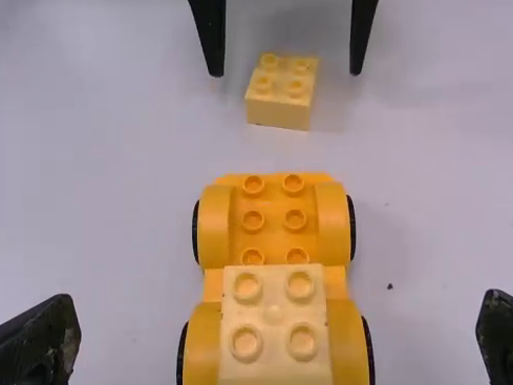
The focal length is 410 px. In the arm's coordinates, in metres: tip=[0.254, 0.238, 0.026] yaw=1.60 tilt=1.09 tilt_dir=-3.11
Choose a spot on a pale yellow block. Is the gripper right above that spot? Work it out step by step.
Pale yellow block: at (275, 328)
Where the gripper would land: (280, 343)
Error right in the picture ≈ -0.002 m
Error up in the picture ≈ 0.004 m
Picture right, in the arm's axes = (cos(yaw), sin(yaw)) = (cos(1.60), sin(1.60)) = (-0.029, 1.000)
Picture up, in the arm's axes = (-sin(yaw), cos(yaw)) = (-1.000, -0.029)
Move = error right · picture right + error up · picture up = -0.002 · (-0.029, 1.000) + 0.004 · (-1.000, -0.029) = (-0.004, -0.002) m
Target = tip + move = (0.254, 0.238) + (-0.004, -0.002) = (0.250, 0.236) m
Length of the move = √((-0.004)² + (-0.002)²) = 0.004 m
Lined up (within 0.02 m)? 0.004 < 0.02, so yes
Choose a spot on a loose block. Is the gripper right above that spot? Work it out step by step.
Loose block: at (282, 92)
Where the gripper would land: (280, 343)
Error right in the picture ≈ 0.001 m
Error up in the picture ≈ 0.118 m
Picture right, in the arm's axes = (cos(yaw), sin(yaw)) = (cos(1.60), sin(1.60)) = (-0.029, 1.000)
Picture up, in the arm's axes = (-sin(yaw), cos(yaw)) = (-1.000, -0.029)
Move = error right · picture right + error up · picture up = 0.001 · (-0.029, 1.000) + 0.118 · (-1.000, -0.029) = (-0.118, -0.002) m
Target = tip + move = (0.254, 0.238) + (-0.118, -0.002) = (0.136, 0.236) m
Length of the move = √((-0.118)² + (-0.002)²) = 0.118 m
Lined up (within 0.02 m)? 0.118 ≥ 0.02, so no
